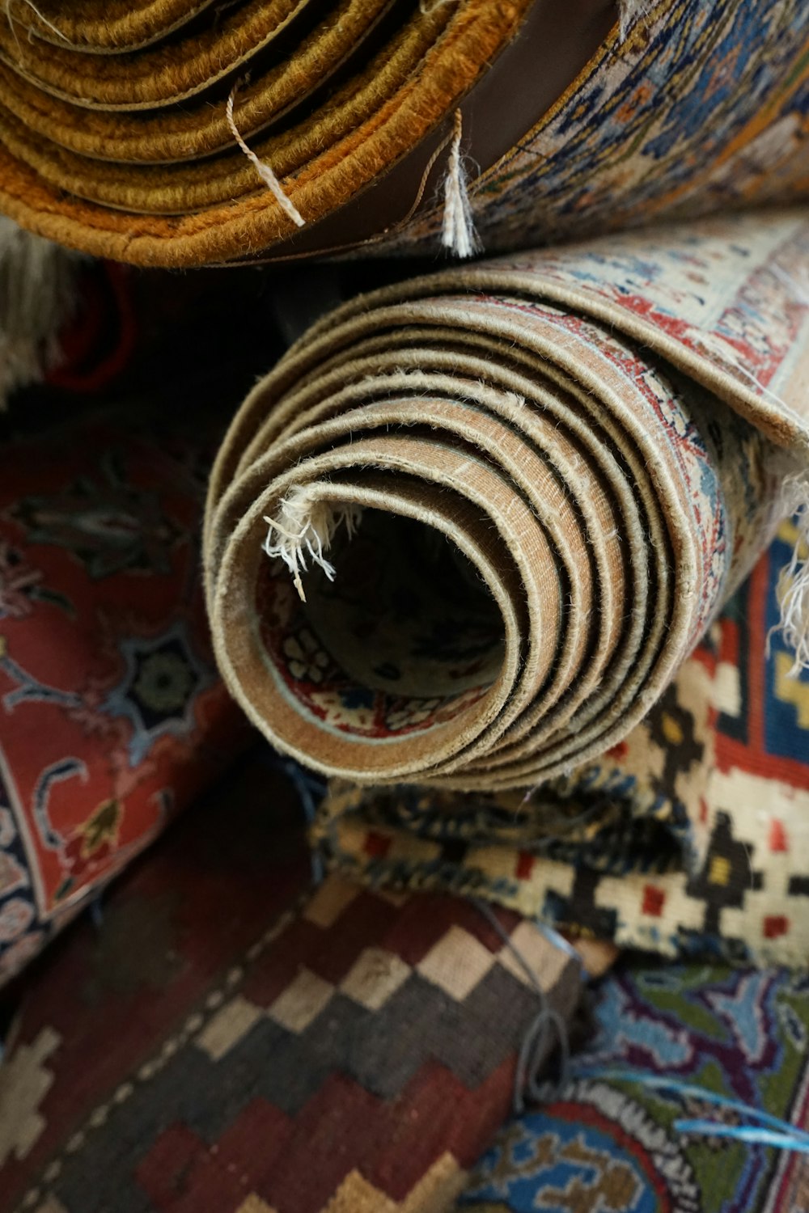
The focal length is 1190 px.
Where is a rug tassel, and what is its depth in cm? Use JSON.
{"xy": [457, 201], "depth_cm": 40.5}
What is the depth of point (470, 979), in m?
0.577
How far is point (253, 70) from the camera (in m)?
0.400
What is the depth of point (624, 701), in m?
0.438
